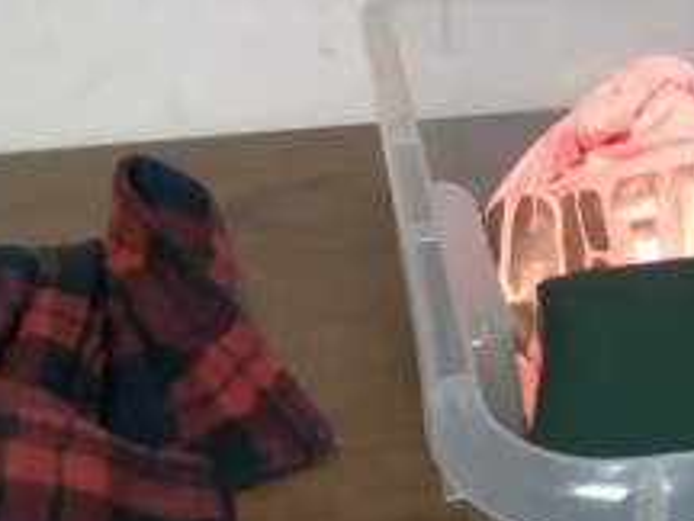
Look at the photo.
what is distance of the surface at 406,432 to the camera
A: 15.2 inches B: 31.8 inches
Answer: A
what's the real distance the surface at 239,352 to the surface at 406,432
A: 2.7 inches B: 1.6 inches C: 0.9 inches
Answer: A
Distance from the surface at 242,316 to the surface at 306,207?
A: 3.3 inches B: 6.5 inches
Answer: B
In this picture, how far from the camera is the surface at 310,493?
A: 29.8 inches B: 14.2 inches C: 6.7 inches
Answer: B
Depth reading at the surface at 448,438?
A: 4.2 inches B: 6.8 inches
Answer: B
Need depth of the surface at 534,268 from the camera.
A: 21.5 inches B: 14.3 inches
Answer: B
What distance is the surface at 242,316 from the camera at?
A: 15.3 inches B: 7.2 inches C: 32.4 inches D: 68.8 inches
Answer: A
Estimate the camera's range to the surface at 306,207.
A: 13.3 inches B: 21.4 inches
Answer: B
